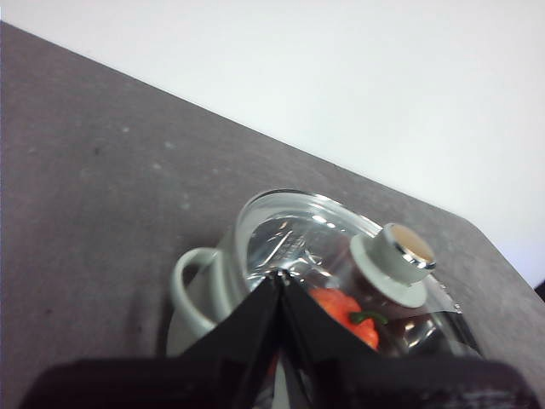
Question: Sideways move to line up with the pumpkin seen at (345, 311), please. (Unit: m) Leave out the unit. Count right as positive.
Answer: 0.058

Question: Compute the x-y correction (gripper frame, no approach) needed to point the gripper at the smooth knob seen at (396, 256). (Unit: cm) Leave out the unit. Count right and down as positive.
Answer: 8.2, 5.7

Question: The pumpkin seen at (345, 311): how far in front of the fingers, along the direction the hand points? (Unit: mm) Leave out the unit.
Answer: 170

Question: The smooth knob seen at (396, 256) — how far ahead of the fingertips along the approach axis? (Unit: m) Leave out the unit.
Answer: 0.125

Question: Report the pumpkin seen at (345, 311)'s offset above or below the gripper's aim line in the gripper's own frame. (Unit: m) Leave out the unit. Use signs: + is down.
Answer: 0.134

